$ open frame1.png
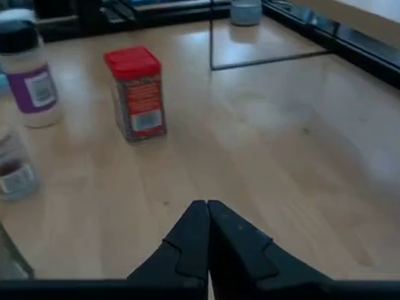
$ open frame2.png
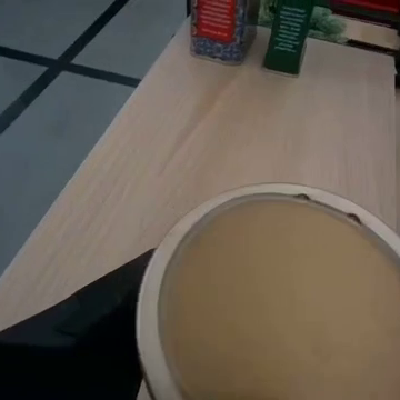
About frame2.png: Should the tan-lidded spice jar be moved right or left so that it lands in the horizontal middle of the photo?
left
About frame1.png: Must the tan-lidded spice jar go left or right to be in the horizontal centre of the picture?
right
